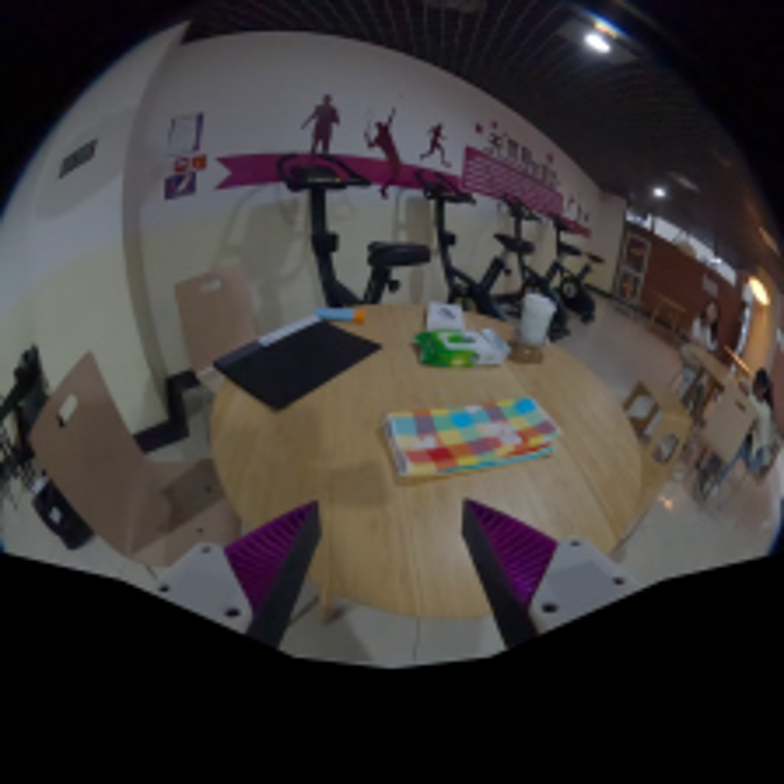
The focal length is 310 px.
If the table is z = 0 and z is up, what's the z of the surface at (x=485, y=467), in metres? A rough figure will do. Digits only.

0.00

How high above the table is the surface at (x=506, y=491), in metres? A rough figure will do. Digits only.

0.00

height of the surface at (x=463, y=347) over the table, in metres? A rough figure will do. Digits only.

0.04

